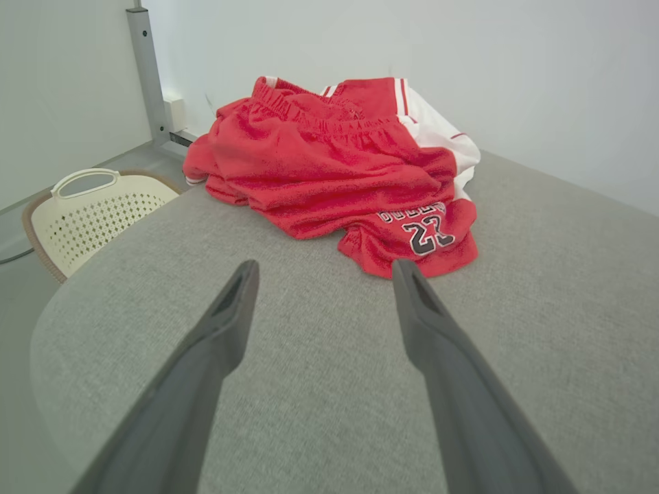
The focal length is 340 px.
(1) Depth-wise, the surface at (542,248) or the surface at (304,180): which comes first?
[a] the surface at (542,248) [b] the surface at (304,180)
Solution: b
(2) How far off is the surface at (458,245) from the garment seen at (335,172)?
[a] 11.4 cm [b] 5.2 cm [c] 24.8 cm
Solution: a
(3) Depth reading at the surface at (112,184)?
[a] 33.3 cm [b] 124.8 cm [c] 241.5 cm [d] 64.5 cm
Solution: d
(4) The surface at (565,350) or the surface at (458,245): which one is farther away from the camera?
[a] the surface at (565,350) [b] the surface at (458,245)
Solution: b
